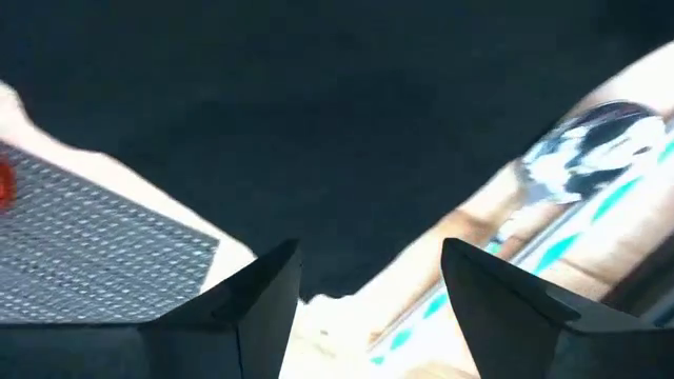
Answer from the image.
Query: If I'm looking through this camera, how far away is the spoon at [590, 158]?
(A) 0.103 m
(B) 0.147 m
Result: (B)
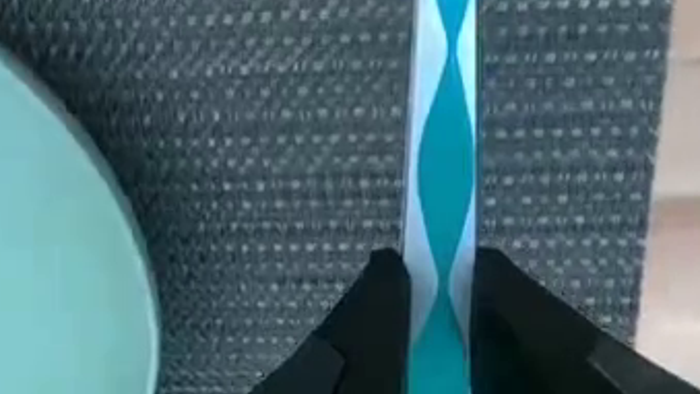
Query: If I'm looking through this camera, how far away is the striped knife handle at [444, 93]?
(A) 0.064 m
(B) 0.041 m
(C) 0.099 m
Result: (C)
